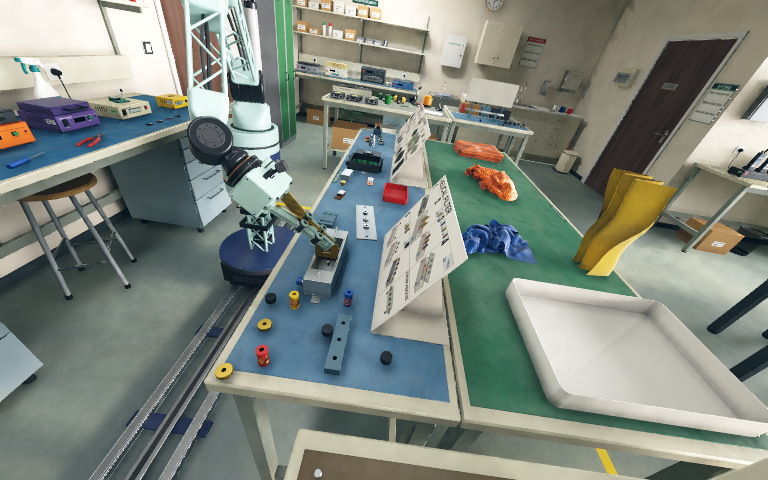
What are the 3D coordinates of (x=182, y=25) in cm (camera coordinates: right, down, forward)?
(-180.0, -191.6, 247.2)

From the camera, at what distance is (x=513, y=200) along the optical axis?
1463 millimetres

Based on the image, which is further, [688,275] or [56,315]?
[688,275]

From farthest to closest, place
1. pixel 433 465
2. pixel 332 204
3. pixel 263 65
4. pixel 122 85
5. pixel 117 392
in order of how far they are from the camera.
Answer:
pixel 263 65
pixel 122 85
pixel 117 392
pixel 332 204
pixel 433 465

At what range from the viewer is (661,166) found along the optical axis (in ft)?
11.398

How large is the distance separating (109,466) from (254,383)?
103.8 cm

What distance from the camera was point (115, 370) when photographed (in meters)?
1.303

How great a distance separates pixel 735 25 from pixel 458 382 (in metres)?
4.969

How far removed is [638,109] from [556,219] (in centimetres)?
418.9

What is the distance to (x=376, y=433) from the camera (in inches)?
49.16

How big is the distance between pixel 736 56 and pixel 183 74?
5542mm

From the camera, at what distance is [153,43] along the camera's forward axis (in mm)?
2225

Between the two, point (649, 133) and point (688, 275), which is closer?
point (688, 275)

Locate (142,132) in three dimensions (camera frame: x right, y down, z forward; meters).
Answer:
(-1.293, -0.576, 1.482)

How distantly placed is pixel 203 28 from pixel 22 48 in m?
1.859

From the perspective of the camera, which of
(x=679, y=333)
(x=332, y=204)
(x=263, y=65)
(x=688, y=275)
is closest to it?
(x=679, y=333)

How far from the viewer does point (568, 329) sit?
760 mm

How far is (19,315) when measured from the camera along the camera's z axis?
1.451m

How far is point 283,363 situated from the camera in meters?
0.571

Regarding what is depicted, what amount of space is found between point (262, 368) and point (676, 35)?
5.744 meters

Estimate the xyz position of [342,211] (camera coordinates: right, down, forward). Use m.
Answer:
(-0.167, -0.114, 1.110)

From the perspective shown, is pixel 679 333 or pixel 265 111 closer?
pixel 679 333

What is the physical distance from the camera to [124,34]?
1.989m
